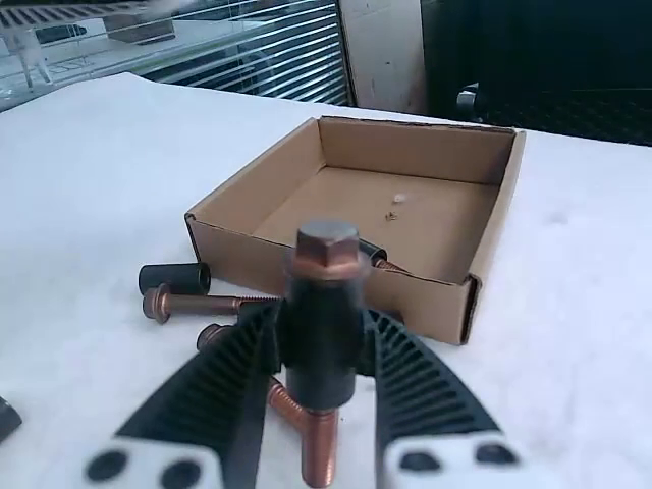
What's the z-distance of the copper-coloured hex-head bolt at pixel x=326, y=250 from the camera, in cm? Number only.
10.4
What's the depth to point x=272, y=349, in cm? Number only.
11.4
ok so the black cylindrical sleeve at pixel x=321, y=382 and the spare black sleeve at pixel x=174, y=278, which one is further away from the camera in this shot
spare black sleeve
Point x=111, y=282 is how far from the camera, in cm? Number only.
26.0
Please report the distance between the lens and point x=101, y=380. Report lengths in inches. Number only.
8.0
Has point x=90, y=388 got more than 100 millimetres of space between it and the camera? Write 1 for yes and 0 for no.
1
